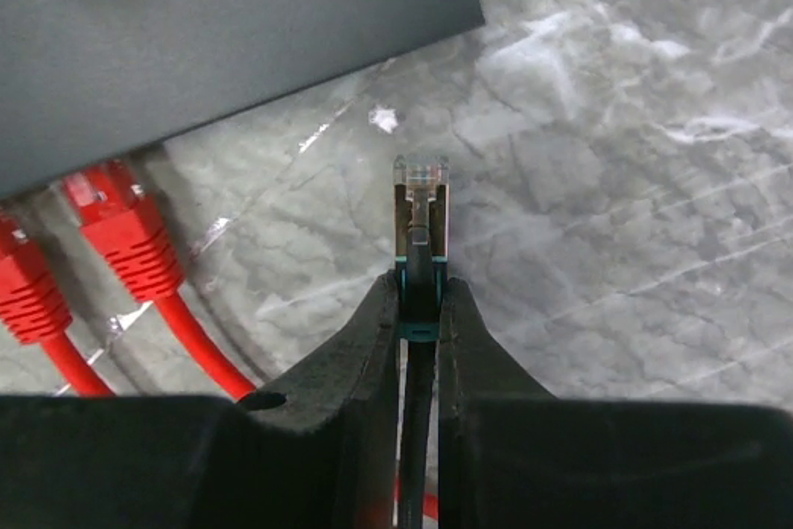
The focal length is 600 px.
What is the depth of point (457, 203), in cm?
14.4
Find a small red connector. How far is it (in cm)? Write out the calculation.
Position in the image: (2, 266)
Edges: (7, 326), (55, 283)
Span in pixels = sqrt((55 - 7)**2 + (326 - 283)**2) = 64 px
True span ~ 1.4 cm
Distance from the camera = focal length * true span / span in pixels = 600 * 1.4 / 64 = 13.1 cm
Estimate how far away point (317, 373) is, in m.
0.085
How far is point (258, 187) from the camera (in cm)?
13.9
